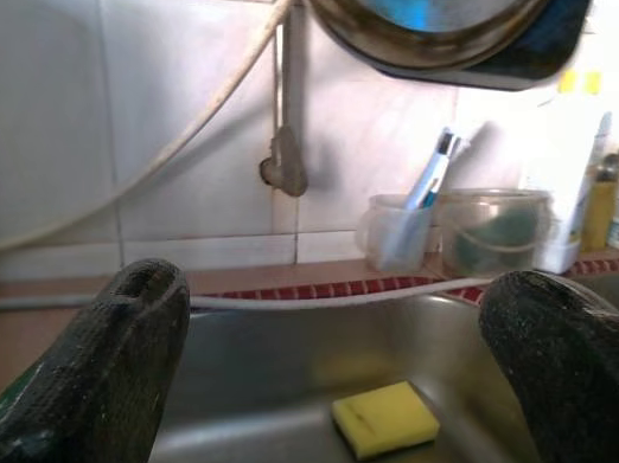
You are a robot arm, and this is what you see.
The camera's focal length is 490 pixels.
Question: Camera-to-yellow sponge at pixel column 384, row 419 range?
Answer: 49.8 cm.

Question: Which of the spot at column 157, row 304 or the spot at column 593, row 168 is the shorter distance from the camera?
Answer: The spot at column 157, row 304.

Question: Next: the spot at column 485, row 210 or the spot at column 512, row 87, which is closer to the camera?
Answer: The spot at column 485, row 210.

